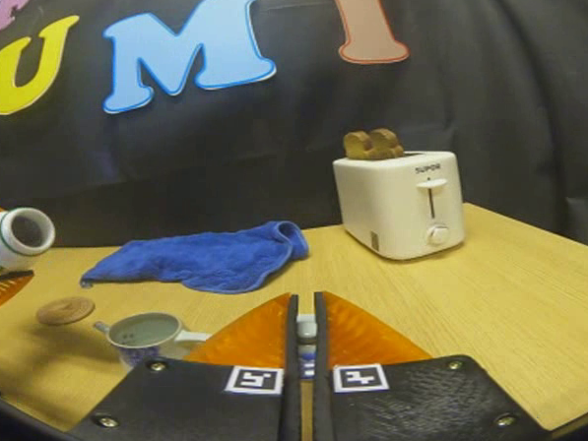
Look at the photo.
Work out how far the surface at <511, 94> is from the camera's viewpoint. 46.1 cm
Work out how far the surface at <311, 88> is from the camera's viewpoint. 56.5 cm
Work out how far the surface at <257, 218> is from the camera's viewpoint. 66.1 cm
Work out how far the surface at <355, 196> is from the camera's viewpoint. 48.7 cm
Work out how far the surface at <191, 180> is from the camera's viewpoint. 62.7 cm
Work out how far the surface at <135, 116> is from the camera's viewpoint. 57.4 cm
